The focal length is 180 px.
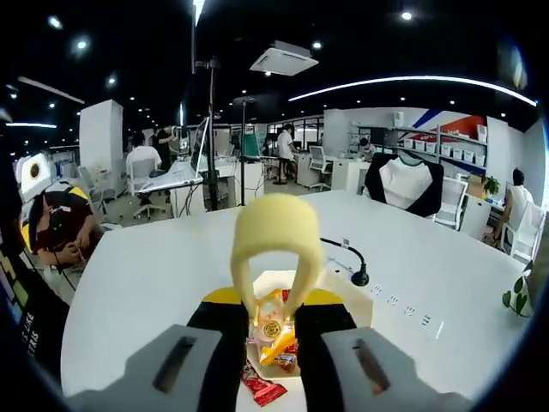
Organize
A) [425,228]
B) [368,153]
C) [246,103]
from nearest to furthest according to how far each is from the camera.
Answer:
[425,228]
[246,103]
[368,153]

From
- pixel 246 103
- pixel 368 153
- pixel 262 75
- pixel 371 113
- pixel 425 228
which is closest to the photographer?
pixel 425 228

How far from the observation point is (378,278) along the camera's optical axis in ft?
0.988

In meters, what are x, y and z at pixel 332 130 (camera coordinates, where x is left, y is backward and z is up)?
(-1.928, -5.223, 2.360)

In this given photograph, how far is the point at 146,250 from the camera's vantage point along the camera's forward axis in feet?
1.243

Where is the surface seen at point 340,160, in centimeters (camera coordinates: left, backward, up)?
(-126.1, -312.2, 81.0)

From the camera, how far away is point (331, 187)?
3368 mm

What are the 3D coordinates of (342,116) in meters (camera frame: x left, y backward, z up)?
(-2.231, -4.918, 2.794)

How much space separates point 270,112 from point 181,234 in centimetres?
174.1

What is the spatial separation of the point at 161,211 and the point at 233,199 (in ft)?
4.480

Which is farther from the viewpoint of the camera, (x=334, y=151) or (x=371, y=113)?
(x=334, y=151)

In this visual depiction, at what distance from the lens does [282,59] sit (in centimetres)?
223.2

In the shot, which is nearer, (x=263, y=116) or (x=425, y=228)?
(x=425, y=228)

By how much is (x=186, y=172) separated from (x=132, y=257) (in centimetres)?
56.1

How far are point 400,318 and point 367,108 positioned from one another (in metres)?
5.771

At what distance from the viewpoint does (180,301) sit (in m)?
0.247

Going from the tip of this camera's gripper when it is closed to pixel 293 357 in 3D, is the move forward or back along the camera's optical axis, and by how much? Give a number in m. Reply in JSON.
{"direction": "forward", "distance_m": 0.026}

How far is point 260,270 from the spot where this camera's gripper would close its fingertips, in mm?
237

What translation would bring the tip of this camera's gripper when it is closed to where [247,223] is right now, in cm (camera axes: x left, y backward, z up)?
(2.0, 6.4, 4.9)

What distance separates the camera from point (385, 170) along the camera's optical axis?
2.739 ft

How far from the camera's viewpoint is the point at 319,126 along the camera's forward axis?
17.302ft

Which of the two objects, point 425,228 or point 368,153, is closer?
point 425,228

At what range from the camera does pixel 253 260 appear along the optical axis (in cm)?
38.2

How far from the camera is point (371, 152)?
11.647 ft

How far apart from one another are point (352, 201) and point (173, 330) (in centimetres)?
87.1

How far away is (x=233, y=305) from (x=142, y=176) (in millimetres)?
2814

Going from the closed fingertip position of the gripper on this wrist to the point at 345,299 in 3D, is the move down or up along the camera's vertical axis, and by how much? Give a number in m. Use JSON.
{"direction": "down", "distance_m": 0.101}
